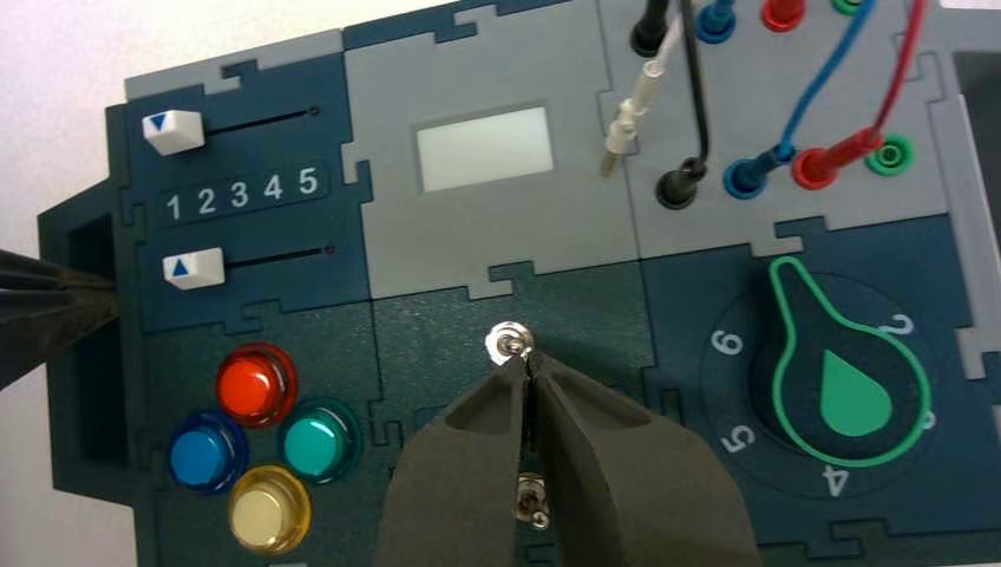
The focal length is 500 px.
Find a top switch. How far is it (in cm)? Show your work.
Pixel: (171, 129)
Endpoints: (168, 111), (178, 151)
Span in the image = sqrt((178 - 168)^2 + (151 - 111)^2) = 41 px
Real span: about 1.6 cm
Depth = focal length * real span / span in the image = 500 * 1.6 / 41 = 19.5 cm
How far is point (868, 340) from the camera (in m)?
0.150
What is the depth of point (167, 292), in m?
0.212
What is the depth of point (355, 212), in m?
0.201
